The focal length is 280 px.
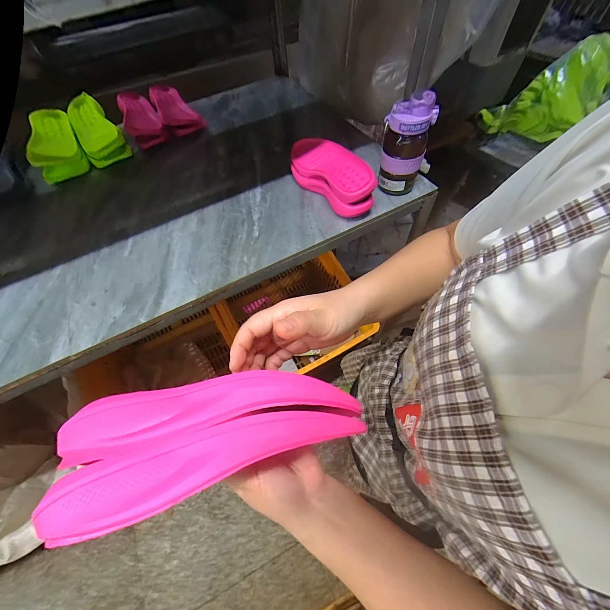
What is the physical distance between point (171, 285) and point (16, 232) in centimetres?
52.1

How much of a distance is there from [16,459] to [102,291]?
0.893 metres

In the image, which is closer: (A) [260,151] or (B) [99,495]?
(B) [99,495]

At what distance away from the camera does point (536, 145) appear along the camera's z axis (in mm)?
1804

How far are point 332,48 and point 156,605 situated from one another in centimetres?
185.9

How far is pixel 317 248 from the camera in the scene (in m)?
0.572

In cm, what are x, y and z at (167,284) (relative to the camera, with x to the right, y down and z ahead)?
(-26.9, -4.1, 54.0)

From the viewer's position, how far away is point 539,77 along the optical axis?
172.6cm

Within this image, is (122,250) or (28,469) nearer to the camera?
(122,250)

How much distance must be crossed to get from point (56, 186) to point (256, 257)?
0.636 m

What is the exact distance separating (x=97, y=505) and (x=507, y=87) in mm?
2821

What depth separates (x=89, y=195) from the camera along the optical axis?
76.2cm

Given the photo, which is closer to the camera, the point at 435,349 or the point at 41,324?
the point at 435,349

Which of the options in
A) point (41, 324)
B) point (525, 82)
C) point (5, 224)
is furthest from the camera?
point (525, 82)

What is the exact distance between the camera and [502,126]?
189.0cm

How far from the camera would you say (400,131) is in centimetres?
51.1

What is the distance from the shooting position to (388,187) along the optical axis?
607 millimetres

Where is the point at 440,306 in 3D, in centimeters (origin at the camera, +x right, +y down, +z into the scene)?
(11.6, 0.2, 23.7)

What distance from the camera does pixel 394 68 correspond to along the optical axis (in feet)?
1.722

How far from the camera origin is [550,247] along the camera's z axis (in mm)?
177

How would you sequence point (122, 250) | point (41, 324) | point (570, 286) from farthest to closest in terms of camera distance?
point (122, 250), point (41, 324), point (570, 286)

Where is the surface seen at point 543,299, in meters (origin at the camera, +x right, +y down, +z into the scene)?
(0.149, -0.004, 0.173)

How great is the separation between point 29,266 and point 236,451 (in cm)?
88.1
